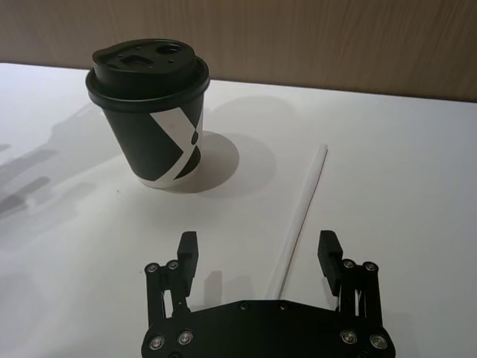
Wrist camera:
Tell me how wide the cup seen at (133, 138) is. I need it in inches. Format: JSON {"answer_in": 3.1}
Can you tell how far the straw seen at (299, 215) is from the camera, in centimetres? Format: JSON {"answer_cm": 23.1}
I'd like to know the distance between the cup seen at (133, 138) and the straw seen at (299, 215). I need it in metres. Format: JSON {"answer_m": 0.137}
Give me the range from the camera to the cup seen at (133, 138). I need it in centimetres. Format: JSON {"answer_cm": 20.2}
